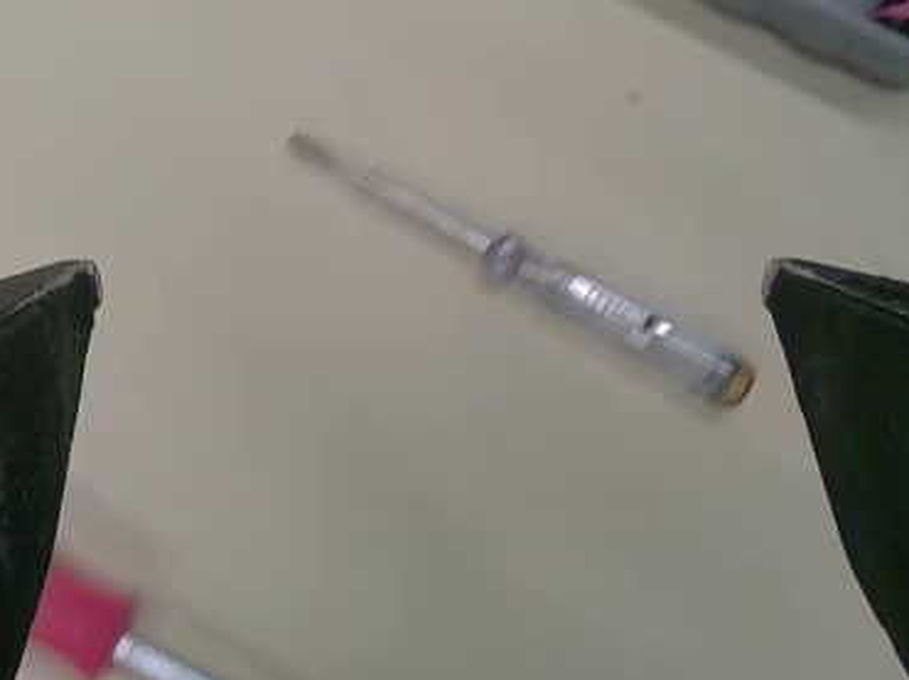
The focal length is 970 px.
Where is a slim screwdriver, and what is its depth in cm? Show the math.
Position in the image: (718, 374)
Edge pixels: (290, 137), (747, 392)
Size in the image = √((747 - 290)² + (392 - 137)²) = 523 px
Physical size ≈ 13.4 cm
Depth = focal length · physical size / size in the image = 970 · 13.4 / 523 = 24.9 cm
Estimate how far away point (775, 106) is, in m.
0.275
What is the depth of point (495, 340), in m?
0.245
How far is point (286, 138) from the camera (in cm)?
26.7
